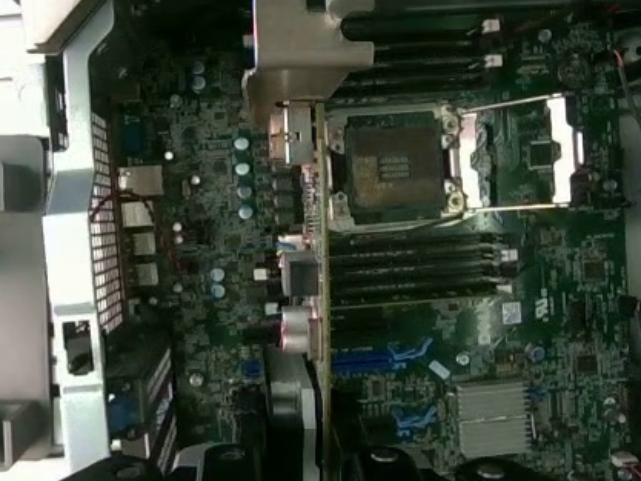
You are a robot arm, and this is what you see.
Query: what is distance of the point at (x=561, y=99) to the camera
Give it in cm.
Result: Approximately 33.3 cm.
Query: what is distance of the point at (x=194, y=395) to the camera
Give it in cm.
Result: Approximately 36.7 cm.
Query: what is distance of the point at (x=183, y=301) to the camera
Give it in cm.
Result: Approximately 36.3 cm.
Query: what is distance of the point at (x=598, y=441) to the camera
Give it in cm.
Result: Approximately 39.7 cm.
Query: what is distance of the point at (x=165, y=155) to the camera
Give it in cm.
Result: Approximately 34.7 cm.
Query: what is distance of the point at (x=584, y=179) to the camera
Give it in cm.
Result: Approximately 38.1 cm.
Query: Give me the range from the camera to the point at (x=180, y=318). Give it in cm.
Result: Approximately 36.3 cm.
